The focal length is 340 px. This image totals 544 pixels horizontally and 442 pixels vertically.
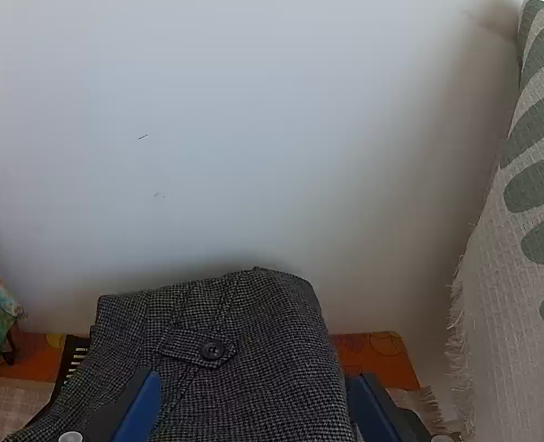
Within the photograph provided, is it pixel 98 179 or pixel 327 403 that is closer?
pixel 327 403

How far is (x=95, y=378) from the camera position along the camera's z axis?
188mm

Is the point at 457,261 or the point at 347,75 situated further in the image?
the point at 457,261

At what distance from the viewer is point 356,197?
306mm

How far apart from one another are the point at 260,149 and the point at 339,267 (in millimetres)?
142

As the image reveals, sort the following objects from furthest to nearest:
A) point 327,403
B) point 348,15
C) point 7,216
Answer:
1. point 7,216
2. point 348,15
3. point 327,403

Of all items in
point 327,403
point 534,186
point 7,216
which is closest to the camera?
point 327,403

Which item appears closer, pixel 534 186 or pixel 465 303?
pixel 534 186

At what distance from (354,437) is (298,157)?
0.217 m

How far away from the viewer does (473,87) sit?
266mm

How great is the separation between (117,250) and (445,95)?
0.340 meters

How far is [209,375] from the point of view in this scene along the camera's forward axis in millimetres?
192

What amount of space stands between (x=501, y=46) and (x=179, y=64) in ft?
0.980

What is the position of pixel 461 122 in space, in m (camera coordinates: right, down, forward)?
(0.178, -0.101, 0.281)

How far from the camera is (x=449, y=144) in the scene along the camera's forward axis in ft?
0.949

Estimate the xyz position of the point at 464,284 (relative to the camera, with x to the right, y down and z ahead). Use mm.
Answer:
(178, 51, 276)

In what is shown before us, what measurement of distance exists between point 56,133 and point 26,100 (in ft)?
0.156

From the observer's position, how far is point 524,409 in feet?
0.569

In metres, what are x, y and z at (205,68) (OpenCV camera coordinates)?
(-0.050, -0.123, 0.250)

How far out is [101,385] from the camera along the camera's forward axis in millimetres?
183

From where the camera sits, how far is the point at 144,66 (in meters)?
0.242

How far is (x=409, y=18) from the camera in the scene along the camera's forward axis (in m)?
0.240

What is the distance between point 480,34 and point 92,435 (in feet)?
1.257
